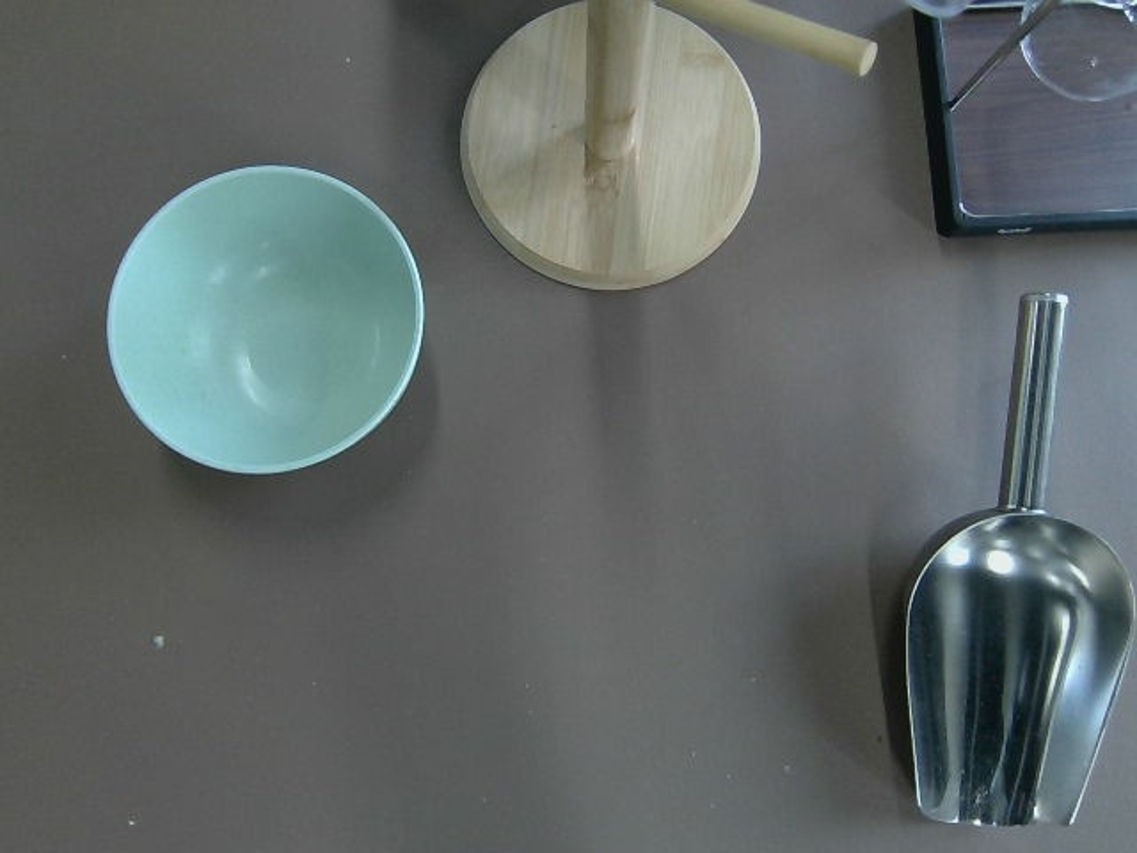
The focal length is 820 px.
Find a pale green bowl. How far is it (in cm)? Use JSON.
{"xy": [269, 318], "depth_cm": 39.4}
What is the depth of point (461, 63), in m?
0.424
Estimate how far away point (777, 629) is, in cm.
39.0
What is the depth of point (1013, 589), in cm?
35.7
